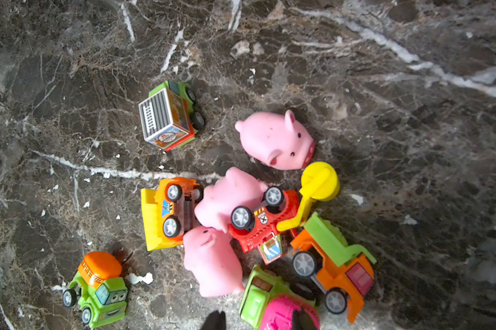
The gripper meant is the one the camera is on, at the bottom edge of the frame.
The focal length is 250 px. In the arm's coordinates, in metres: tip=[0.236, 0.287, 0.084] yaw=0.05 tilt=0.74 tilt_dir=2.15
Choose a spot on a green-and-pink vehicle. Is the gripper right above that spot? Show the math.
Green-and-pink vehicle: at (272, 304)
Spot straight below the gripper: (300, 282)
Offset right in the picture ≈ -0.010 m
Offset up in the picture ≈ -0.006 m
Picture right, in the arm's axes = (cos(yaw), sin(yaw)) = (cos(0.05), sin(0.05)) = (0.999, 0.050)
Picture up, in the arm's axes = (-sin(yaw), cos(yaw)) = (-0.050, 0.999)
Move = offset right × picture right + offset up × picture up = -0.010 × (0.999, 0.050) + (-0.006) × (-0.050, 0.999) = (-0.010, -0.006) m
Target = tip + move = (0.236, 0.287) + (-0.010, -0.006) = (0.226, 0.281) m
Length of the move = √((-0.010)² + (-0.006)²) = 0.012 m
Lined up (within 0.02 m)? 0.012 < 0.02, so yes
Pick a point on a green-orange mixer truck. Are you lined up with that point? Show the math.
Green-orange mixer truck: at (99, 287)
Spot straight below the gripper: (300, 282)
Offset right in the picture ≈ -0.153 m
Offset up in the picture ≈ -0.014 m
Picture right, in the arm's axes = (cos(yaw), sin(yaw)) = (cos(0.05), sin(0.05)) = (0.999, 0.050)
Picture up, in the arm's axes = (-sin(yaw), cos(yaw)) = (-0.050, 0.999)
Move = offset right × picture right + offset up × picture up = -0.153 × (0.999, 0.050) + (-0.014) × (-0.050, 0.999) = (-0.152, -0.022) m
Target = tip + move = (0.236, 0.287) + (-0.152, -0.022) = (0.084, 0.265) m
Length of the move = √((-0.152)² + (-0.022)²) = 0.154 m
Lined up (within 0.02 m)? 0.154 ≥ 0.02, so no
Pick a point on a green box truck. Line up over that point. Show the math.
Green box truck: at (170, 114)
Spot straight below the gripper: (300, 282)
Offset right in the picture ≈ -0.079 m
Offset up in the picture ≈ 0.100 m
Picture right, in the arm's axes = (cos(yaw), sin(yaw)) = (cos(0.05), sin(0.05)) = (0.999, 0.050)
Picture up, in the arm's axes = (-sin(yaw), cos(yaw)) = (-0.050, 0.999)
Move = offset right × picture right + offset up × picture up = -0.079 × (0.999, 0.050) + 0.100 × (-0.050, 0.999) = (-0.084, 0.096) m
Target = tip + move = (0.236, 0.287) + (-0.084, 0.096) = (0.152, 0.383) m
Length of the move = √((-0.084)² + 0.096²) = 0.128 m
Lined up to begin with (within 0.02 m)? 0.128 ≥ 0.02, so no
